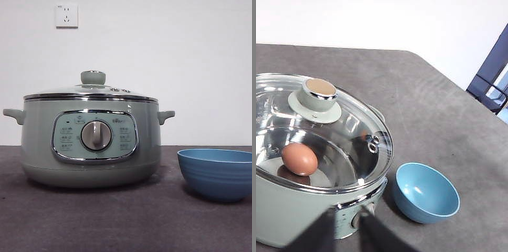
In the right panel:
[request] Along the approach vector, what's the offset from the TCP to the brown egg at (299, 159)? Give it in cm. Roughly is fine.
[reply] I'd say 27 centimetres.
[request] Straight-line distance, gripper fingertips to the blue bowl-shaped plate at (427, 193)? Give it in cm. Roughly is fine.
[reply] The gap is 44 centimetres.
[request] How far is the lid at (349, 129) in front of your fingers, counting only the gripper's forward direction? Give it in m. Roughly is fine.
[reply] 0.34 metres along the approach axis.
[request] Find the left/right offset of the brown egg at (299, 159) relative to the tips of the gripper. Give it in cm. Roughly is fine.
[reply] It comes to 7 centimetres left.
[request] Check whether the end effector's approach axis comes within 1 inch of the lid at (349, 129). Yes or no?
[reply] no
